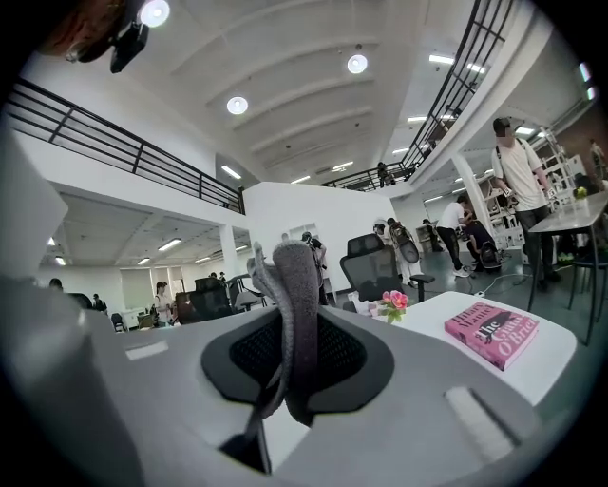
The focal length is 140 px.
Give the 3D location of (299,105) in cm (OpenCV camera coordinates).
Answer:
(-12.0, -490.5, 422.3)

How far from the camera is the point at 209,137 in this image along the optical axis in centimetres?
329.4

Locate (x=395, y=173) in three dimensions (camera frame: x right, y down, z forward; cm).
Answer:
(376.3, -256.9, 495.5)

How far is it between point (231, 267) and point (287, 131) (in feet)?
18.665

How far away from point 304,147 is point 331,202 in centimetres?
437.3

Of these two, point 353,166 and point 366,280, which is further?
point 353,166

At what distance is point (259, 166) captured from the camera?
635.9cm

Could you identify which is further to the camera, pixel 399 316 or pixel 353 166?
pixel 353 166

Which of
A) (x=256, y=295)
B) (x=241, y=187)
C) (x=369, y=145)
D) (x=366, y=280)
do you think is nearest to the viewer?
(x=366, y=280)

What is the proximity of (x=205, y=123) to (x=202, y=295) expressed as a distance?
4.762m

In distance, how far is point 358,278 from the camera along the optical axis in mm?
1207

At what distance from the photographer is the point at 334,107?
450.9cm

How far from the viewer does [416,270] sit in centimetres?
243.4

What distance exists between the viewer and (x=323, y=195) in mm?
3660

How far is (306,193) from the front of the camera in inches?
147.66

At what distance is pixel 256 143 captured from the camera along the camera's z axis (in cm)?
540.8

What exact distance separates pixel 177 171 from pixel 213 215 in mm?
1270
